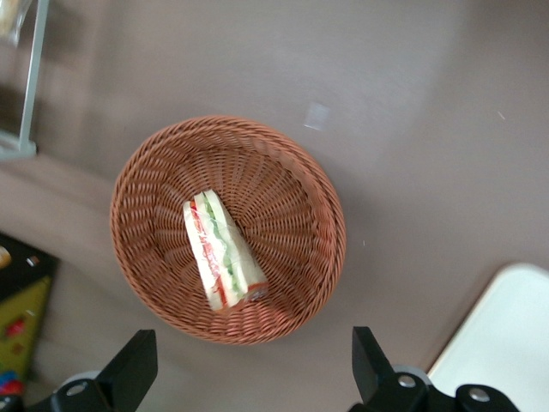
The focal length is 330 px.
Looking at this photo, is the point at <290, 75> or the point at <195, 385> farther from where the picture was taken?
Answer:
The point at <195, 385> is further away.
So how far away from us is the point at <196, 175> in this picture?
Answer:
17.2 inches, roughly.
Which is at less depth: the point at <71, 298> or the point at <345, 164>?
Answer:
That would be the point at <345, 164>.
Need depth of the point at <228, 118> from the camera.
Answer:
14.6 inches from the camera.
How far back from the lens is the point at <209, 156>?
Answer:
Looks like 17.0 inches.
